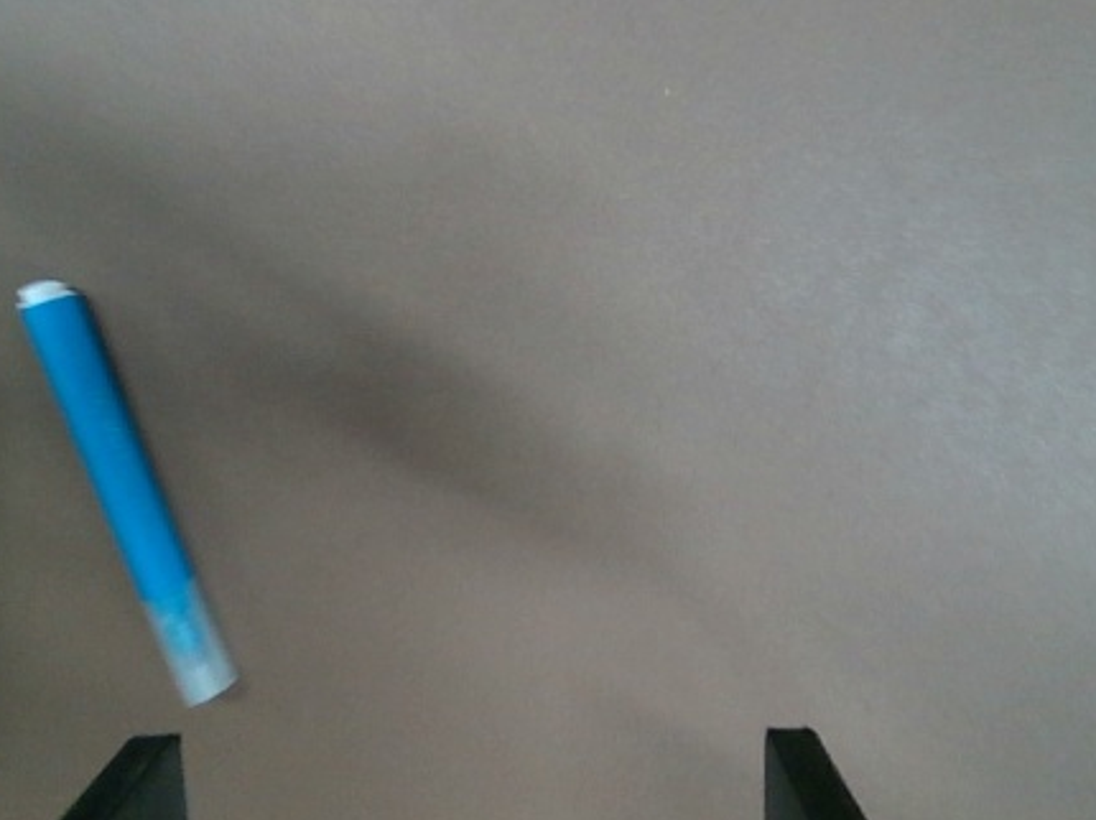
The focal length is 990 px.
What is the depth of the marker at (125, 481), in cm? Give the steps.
Actual size ≈ 13.2 cm
Edges: (42, 282), (214, 693)
Apparent size = sqrt((214 - 42)^2 + (693 - 282)^2) = 446 px
Depth = focal length * actual size / apparent size = 990 * 13.2 / 446 = 29.3 cm
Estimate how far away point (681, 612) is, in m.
0.289
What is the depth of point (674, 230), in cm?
27.3
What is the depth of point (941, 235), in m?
0.267
